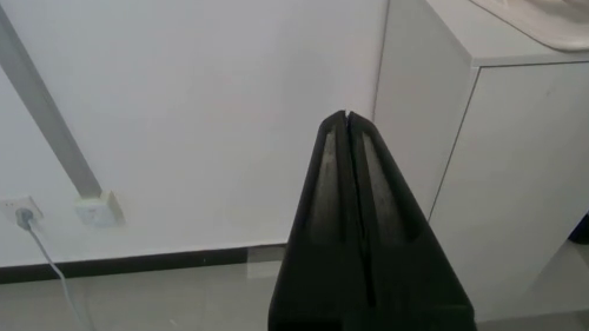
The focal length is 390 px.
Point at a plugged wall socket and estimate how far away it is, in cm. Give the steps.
Position in the image: (98, 211)
Opposite edges: (79, 217), (118, 206)
Span in pixels = sqrt((118 - 79)^2 + (217 - 206)^2) = 41 px
Actual span ≈ 8.3 cm
Distance from the camera = focal length * actual span / span in pixels = 390 * 8.3 / 41 = 79.0 cm
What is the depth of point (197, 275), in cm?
100.6
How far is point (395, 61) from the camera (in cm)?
60.2
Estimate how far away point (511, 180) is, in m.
0.488
